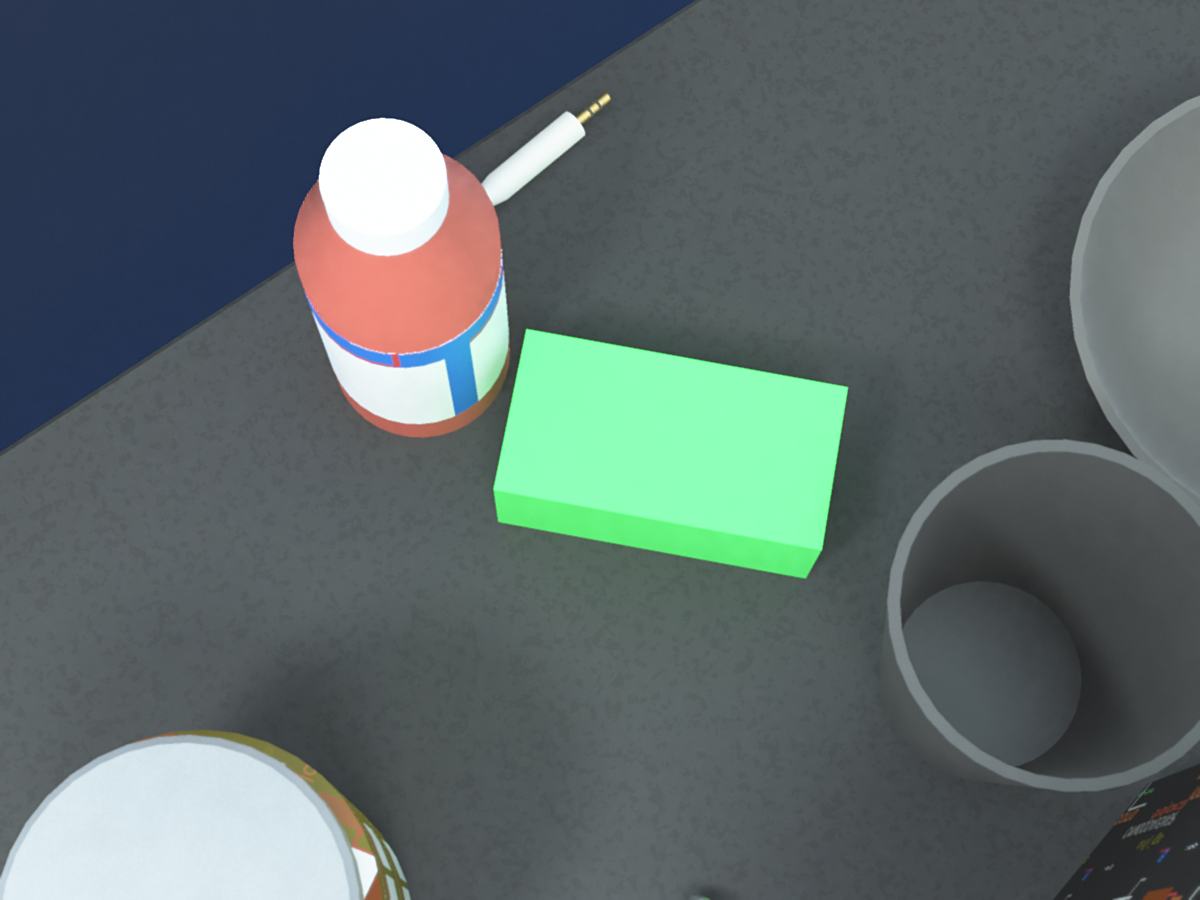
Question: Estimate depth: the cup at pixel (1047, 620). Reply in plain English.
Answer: The cup at pixel (1047, 620) has a depth from the camera of 59.5 cm.

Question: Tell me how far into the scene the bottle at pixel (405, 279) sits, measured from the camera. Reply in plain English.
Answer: Seen from the camera, the bottle at pixel (405, 279) lies at a depth of 50.5 cm.

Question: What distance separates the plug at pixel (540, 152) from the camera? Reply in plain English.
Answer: The z-distance from the camera to the plug at pixel (540, 152) is 62.6 cm.

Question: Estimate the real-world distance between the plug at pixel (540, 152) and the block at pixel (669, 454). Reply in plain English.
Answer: The vector from the plug at pixel (540, 152) to the block at pixel (669, 454) has a length of 11.4 cm.

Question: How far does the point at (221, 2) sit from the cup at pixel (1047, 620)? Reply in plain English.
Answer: In the real scene, the cup at pixel (1047, 620) and the point at (221, 2) are separated by 41.1 cm, point to point.

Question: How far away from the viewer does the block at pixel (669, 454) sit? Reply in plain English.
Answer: The depth of the block at pixel (669, 454) is 57.0 cm.

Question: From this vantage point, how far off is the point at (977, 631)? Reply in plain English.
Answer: Judging by eye, the point at (977, 631) is 59.4 cm from the camera.

